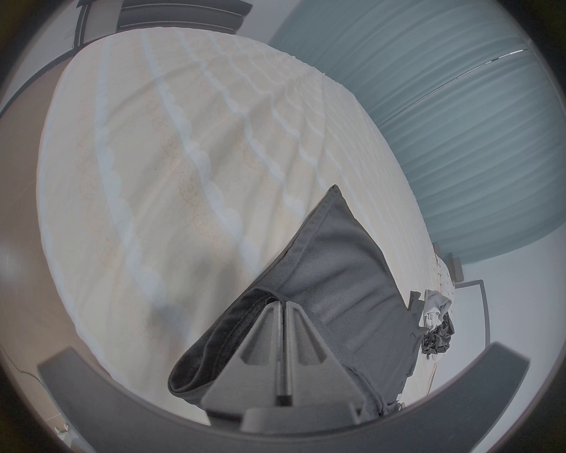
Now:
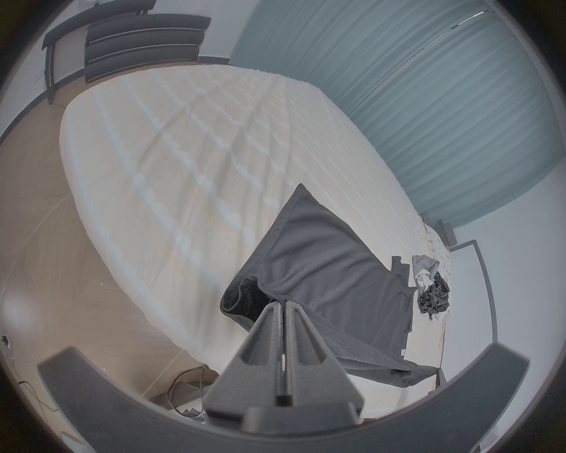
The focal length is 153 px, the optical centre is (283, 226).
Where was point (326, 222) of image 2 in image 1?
[358, 244]
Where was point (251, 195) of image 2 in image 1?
[264, 186]
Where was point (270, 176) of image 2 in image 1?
[296, 166]
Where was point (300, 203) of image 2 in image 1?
[332, 213]
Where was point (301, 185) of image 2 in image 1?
[335, 187]
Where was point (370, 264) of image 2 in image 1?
[394, 301]
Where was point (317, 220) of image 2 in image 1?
[348, 240]
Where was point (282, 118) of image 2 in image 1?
[317, 106]
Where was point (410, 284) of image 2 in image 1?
[420, 323]
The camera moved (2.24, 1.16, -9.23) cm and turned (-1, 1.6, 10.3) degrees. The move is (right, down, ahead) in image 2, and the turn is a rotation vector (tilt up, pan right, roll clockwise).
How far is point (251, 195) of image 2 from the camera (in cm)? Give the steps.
Same point in image 1: (264, 186)
Lens distortion: small
Corrected for the turn = (264, 186) rotated by (1, -1.6, -10.3) degrees = (252, 187)
Shift in y = 187 - 195 = -8 px, too small to triangulate
Depth ≈ 24.7 cm
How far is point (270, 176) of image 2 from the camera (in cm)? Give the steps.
Same point in image 1: (296, 166)
Lens distortion: small
Corrected for the turn = (296, 166) rotated by (1, -1.6, -10.3) degrees = (281, 162)
Shift in y = 162 - 176 = -14 px
Pixels from centre = 162 - 226 = -64 px
Depth = (focal length * move down - pixels from centre * move ahead) / shift = (153 * 1.16 - (-64) * (-9.23)) / (-14) = (177.48 - 590.72) / (-14) = -413.24 / (-14) = 29.5 cm
